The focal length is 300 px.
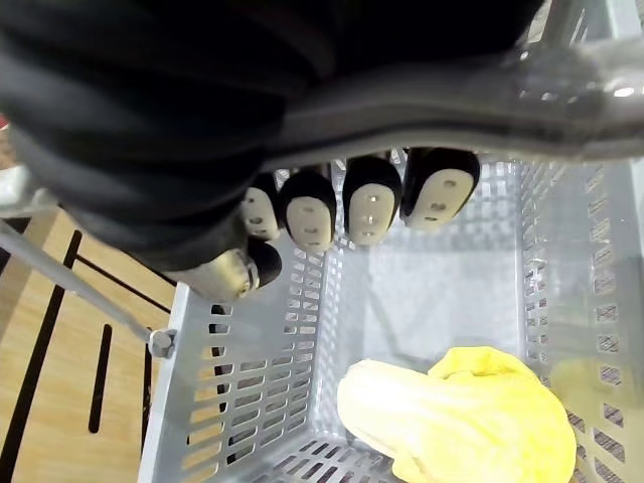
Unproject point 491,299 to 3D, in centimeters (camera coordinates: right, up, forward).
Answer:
(17.4, -4.5, 29.7)

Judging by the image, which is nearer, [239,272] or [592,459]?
[239,272]

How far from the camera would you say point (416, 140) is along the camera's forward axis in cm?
6.2

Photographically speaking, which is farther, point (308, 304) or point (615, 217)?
point (308, 304)

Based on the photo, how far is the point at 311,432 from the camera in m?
0.324

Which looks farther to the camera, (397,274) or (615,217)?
(397,274)

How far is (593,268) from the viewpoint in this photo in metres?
0.147

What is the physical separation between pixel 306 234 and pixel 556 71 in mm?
74

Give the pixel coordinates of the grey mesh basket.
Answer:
(252,403)

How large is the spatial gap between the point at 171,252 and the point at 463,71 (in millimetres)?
69

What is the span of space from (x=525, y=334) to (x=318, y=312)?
0.661 feet

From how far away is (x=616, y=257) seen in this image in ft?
0.419

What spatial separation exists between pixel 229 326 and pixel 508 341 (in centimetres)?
25.2

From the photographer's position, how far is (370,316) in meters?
0.342

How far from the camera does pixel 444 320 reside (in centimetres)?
30.9

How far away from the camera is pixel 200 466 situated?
20.8 cm

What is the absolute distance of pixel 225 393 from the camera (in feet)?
0.752

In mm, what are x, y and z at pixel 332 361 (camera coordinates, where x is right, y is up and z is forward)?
(21, -123, 344)
